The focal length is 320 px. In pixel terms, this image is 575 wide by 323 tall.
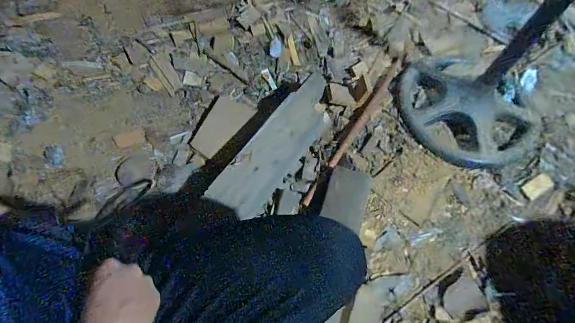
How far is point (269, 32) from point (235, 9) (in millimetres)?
146

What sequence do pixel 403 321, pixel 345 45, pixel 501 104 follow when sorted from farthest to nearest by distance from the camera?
pixel 345 45 > pixel 501 104 > pixel 403 321

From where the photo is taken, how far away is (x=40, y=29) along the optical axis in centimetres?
91.6

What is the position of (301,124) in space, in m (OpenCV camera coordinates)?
(0.035, -0.095, 0.812)

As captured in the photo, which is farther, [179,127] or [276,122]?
[179,127]

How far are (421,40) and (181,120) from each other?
0.810m

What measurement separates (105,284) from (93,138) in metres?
0.633

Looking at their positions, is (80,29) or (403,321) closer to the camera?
(403,321)

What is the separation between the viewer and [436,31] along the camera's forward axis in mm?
1090

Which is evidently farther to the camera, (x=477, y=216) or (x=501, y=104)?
(x=501, y=104)

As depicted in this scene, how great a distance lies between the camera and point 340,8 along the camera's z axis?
3.690 ft

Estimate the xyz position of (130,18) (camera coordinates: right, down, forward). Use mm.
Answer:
(-520, -473, 1025)

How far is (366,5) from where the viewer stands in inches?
44.01

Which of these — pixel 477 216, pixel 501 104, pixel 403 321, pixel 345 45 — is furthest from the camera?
pixel 345 45

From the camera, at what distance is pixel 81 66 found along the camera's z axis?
2.962 feet

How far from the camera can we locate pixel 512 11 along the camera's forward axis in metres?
1.129

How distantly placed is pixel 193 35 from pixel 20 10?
20.55 inches

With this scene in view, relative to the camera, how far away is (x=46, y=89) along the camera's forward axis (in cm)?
85.2

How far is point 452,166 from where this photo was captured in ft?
2.927

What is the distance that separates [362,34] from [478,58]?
1.222 feet

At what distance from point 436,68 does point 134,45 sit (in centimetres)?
93.8

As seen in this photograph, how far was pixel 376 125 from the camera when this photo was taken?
0.928 meters

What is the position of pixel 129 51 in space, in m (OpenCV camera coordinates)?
(-0.478, -0.333, 0.941)
